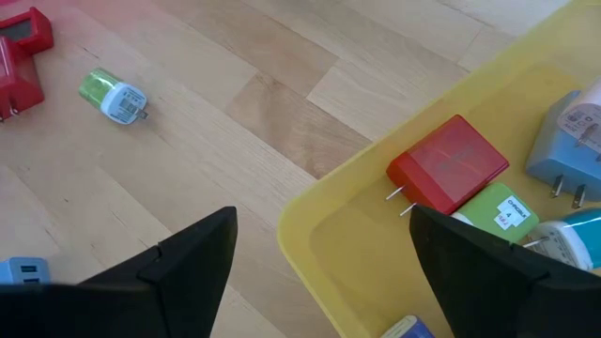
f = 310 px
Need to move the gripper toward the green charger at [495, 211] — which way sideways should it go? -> right
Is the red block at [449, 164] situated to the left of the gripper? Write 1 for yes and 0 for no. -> 0
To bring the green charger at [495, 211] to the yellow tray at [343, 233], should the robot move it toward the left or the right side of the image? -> left
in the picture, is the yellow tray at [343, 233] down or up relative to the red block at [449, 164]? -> down
